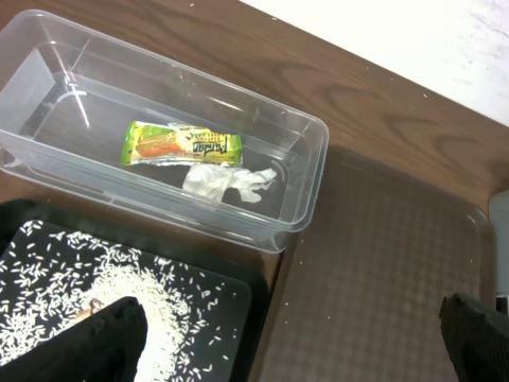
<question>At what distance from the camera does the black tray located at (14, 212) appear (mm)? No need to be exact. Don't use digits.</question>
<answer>three hundred forty-four millimetres</answer>
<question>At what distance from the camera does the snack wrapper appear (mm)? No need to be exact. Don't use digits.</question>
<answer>four hundred nine millimetres</answer>
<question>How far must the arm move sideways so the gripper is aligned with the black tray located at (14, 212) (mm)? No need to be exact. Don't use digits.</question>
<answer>left by two hundred seventy-nine millimetres</answer>
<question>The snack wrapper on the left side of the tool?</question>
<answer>yes</answer>
